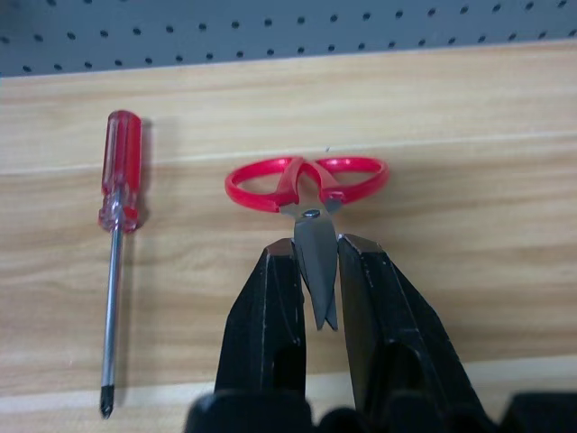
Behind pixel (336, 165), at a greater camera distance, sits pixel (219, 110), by 4.0 cm.
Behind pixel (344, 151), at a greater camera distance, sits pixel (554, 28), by 3.6 cm.
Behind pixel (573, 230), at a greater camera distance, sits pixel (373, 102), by 6.0 cm.
